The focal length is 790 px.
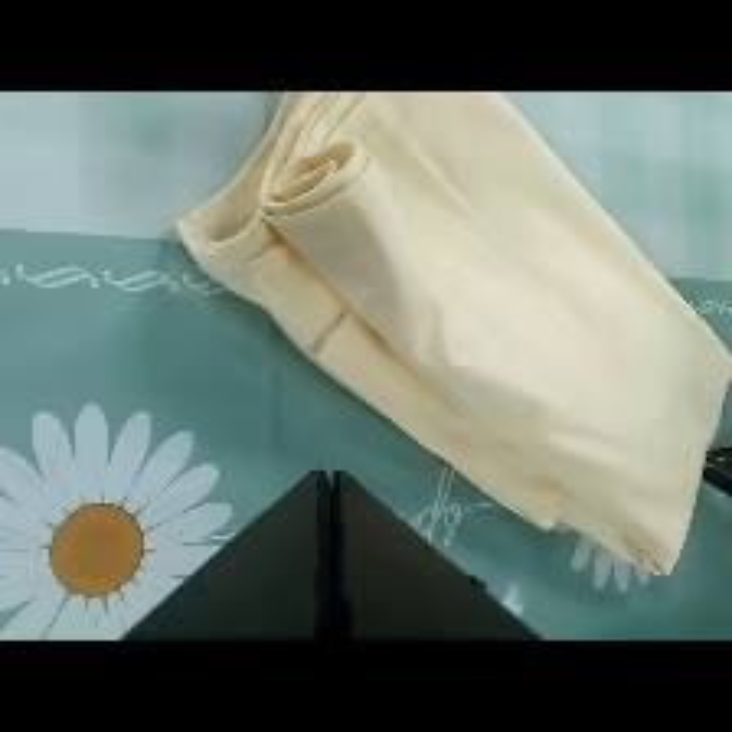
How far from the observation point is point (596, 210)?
45.9 centimetres

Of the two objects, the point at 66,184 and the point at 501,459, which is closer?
the point at 66,184

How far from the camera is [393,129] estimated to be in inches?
15.80

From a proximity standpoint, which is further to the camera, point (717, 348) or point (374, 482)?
point (717, 348)

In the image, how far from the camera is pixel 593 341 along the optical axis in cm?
43.8

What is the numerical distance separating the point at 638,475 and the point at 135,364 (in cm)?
27.5

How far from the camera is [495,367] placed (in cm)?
37.8

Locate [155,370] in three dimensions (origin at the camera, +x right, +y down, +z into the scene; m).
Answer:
(-0.081, -0.003, 0.341)

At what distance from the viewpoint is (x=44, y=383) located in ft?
1.04

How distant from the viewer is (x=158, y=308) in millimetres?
344

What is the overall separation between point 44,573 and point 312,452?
0.13 meters

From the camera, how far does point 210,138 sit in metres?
0.36

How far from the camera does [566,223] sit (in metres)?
0.45

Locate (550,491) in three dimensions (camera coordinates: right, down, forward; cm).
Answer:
(11.5, 6.2, 43.0)

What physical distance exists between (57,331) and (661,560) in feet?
1.15

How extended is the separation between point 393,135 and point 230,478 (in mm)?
192

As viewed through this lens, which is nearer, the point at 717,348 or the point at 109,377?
the point at 109,377

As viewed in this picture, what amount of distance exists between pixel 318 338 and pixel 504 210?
13.7 centimetres

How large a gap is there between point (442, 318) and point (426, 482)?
9.3 centimetres

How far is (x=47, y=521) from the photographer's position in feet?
1.03

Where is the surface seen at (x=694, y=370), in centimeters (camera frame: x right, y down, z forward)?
(22.0, -0.5, 49.0)
